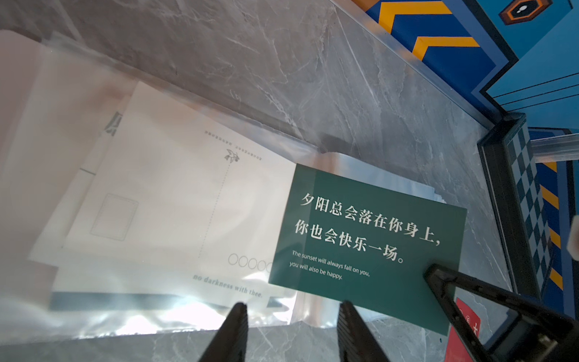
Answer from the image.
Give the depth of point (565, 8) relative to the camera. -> 278mm.
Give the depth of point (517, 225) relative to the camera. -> 447mm.
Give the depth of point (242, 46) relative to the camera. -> 206mm.
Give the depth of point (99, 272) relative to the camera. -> 134mm.
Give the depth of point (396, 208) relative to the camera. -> 202mm.
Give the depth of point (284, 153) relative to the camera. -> 203mm.
